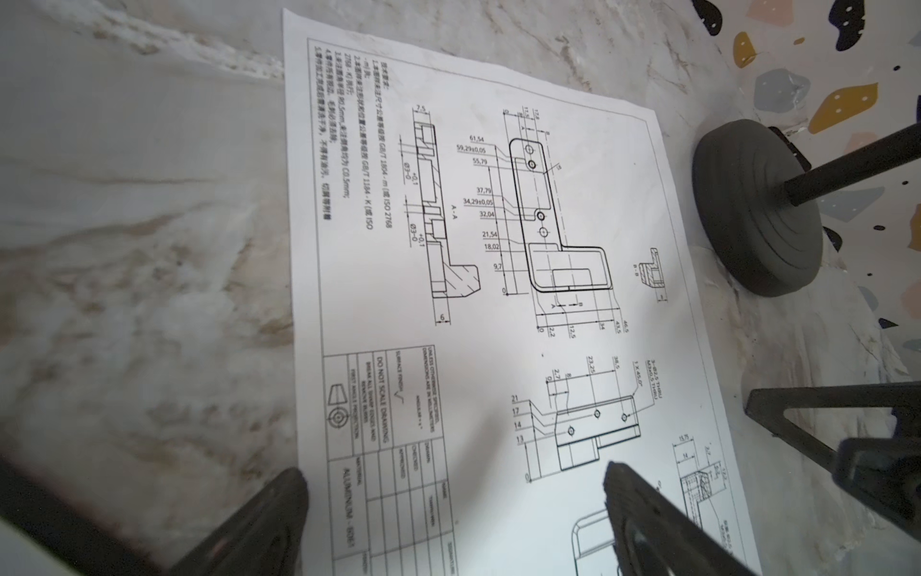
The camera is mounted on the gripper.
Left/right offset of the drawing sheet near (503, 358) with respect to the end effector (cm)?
2.2 cm right.
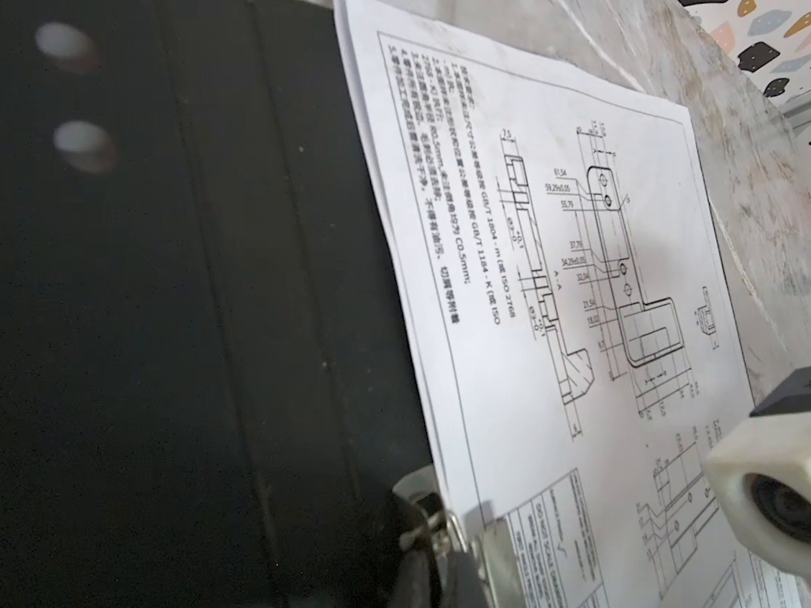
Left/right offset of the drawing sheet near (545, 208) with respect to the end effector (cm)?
3.7 cm right.
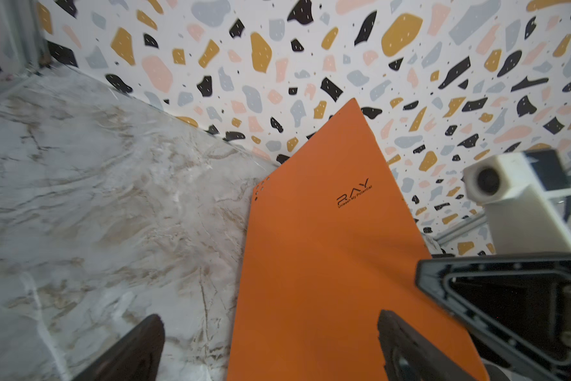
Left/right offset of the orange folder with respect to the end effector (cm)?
6.4 cm right.
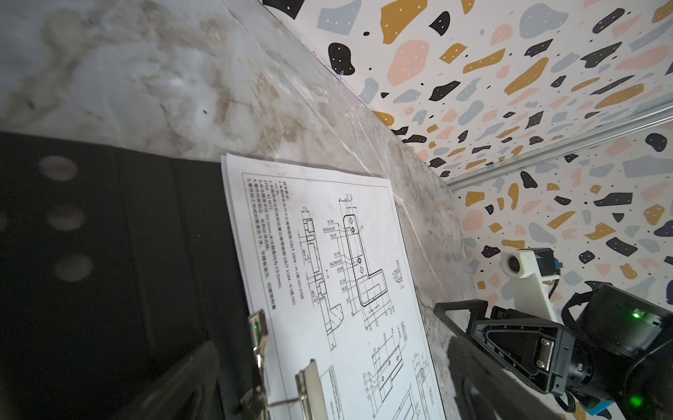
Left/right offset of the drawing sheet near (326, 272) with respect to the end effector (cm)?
0.2 cm left.
